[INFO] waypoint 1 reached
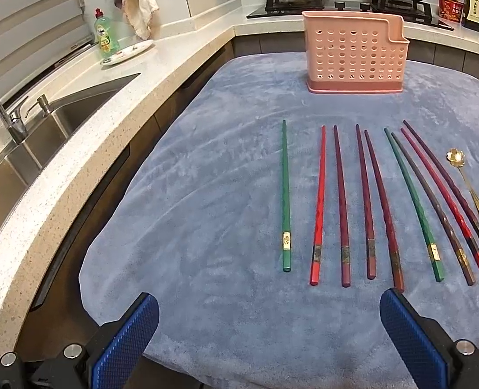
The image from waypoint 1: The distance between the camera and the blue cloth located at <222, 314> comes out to 9 inches.
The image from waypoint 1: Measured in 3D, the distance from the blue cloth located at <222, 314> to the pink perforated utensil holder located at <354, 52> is 17 inches.
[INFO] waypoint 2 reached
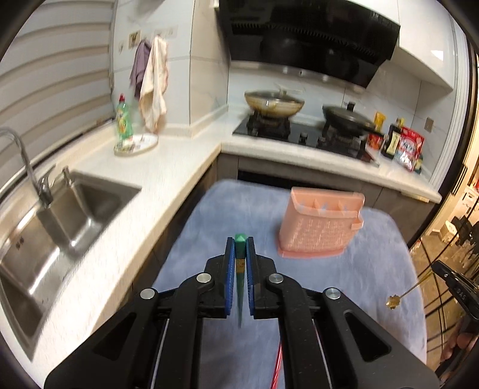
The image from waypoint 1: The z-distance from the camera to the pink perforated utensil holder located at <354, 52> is 15 inches.
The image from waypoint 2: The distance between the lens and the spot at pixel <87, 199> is 20 inches.
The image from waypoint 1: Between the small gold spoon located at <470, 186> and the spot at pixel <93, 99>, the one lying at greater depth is the spot at pixel <93, 99>.
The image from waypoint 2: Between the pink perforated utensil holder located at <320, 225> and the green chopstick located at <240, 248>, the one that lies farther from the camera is the pink perforated utensil holder.
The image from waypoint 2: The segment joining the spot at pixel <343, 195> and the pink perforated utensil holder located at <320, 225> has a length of 4 inches.
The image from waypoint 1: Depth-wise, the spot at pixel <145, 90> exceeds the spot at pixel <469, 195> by 9 inches.
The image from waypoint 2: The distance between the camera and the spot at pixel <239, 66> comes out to 39 inches.
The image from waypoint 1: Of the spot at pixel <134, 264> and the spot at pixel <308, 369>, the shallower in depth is the spot at pixel <308, 369>.
